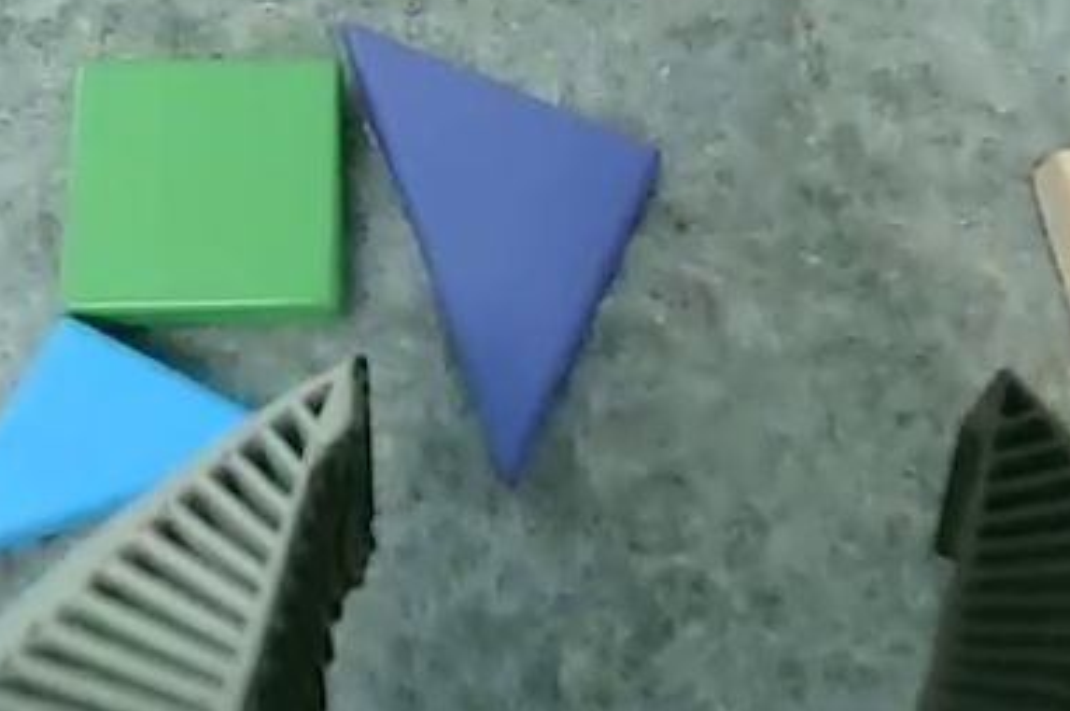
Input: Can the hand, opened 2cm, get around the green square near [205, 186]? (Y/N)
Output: N.
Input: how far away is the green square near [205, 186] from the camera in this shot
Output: 16.1cm.
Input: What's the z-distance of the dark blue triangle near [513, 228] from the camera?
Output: 16.4cm.
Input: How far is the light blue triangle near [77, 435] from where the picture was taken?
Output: 14.8cm.
